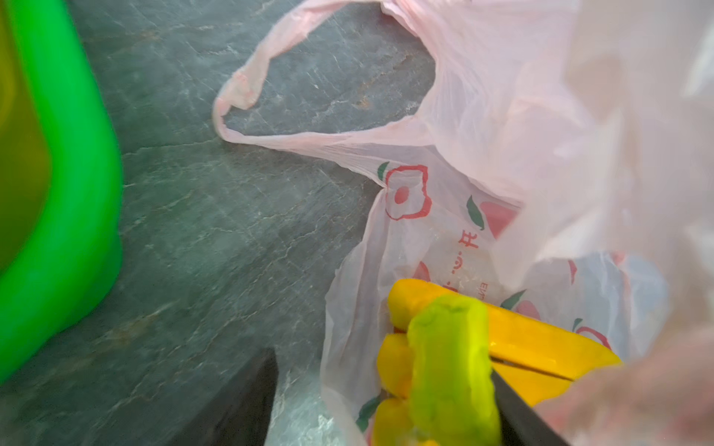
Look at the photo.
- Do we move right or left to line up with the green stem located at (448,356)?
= right
